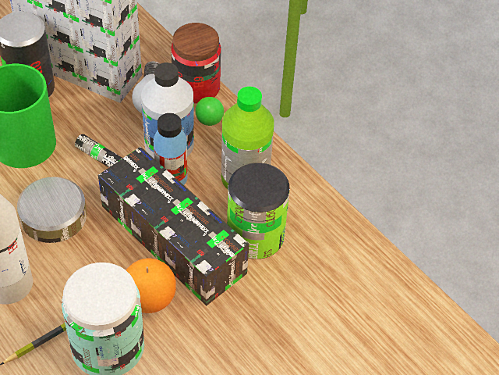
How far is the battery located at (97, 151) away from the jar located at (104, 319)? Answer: 0.33 m
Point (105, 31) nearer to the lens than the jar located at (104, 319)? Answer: no
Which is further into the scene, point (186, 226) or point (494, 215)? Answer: point (494, 215)
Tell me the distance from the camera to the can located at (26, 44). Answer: 1.34 m
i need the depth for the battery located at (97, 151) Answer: 1.36 m
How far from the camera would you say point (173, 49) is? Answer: 1.39 m
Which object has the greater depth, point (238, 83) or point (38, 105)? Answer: point (238, 83)
